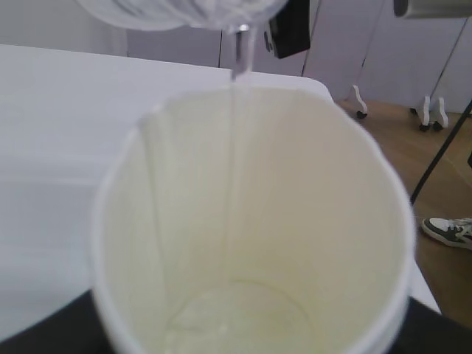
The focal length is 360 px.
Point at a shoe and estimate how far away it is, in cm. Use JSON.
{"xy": [453, 232], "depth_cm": 133.8}
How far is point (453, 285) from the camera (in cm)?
118.2
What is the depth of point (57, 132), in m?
0.338
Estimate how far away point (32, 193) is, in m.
0.270
